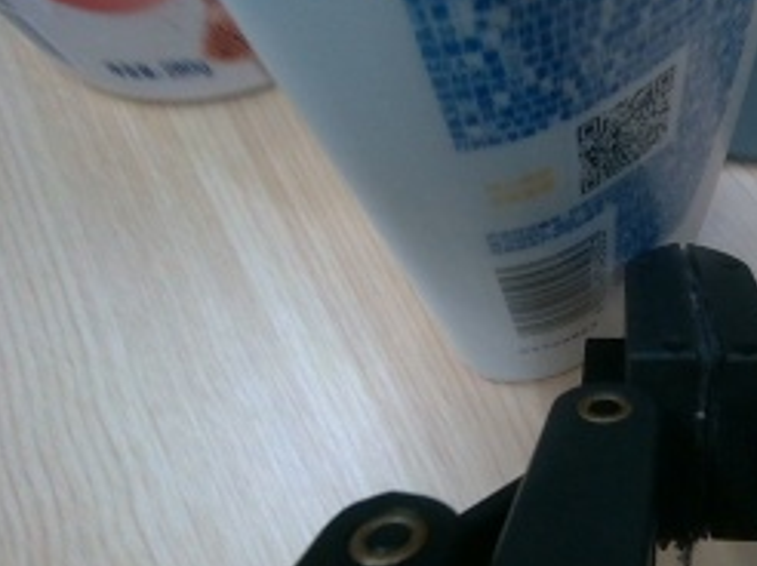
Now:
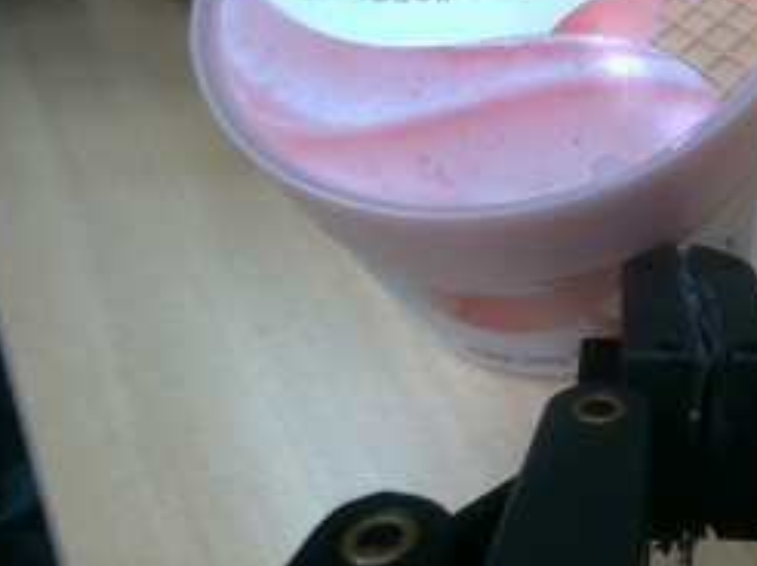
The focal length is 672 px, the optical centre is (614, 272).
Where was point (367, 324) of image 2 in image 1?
hidden
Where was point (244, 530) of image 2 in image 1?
out of view
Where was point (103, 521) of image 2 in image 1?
out of view
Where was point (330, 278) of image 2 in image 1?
[305, 447]
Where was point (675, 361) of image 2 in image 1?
on the gripper
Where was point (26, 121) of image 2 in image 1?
out of view
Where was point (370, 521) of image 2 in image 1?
on the gripper
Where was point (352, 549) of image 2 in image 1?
on the gripper
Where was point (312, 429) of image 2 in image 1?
out of view
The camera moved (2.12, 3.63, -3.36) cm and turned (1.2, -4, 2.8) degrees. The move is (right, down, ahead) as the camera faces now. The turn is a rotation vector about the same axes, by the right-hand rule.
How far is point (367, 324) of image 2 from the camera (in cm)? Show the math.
Match in image 1: hidden, so can't triangulate
Depth ≈ 15.4 cm
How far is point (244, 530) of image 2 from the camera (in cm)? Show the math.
Match in image 1: out of view, so can't triangulate
Depth ≈ 13.6 cm
